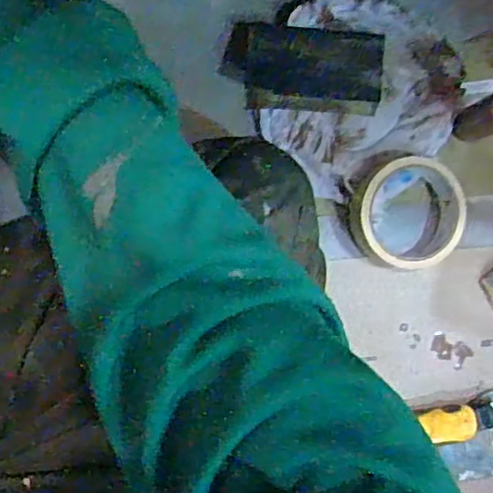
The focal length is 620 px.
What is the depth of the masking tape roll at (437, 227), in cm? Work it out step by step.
Edges: (348, 215), (467, 215)
Real size ≈ 10.2 cm
Size in pixels = 467 - 348 = 119 px
Distance = focal length × real size / size in pixels = 620 × 10.2 / 119 = 53.1 cm
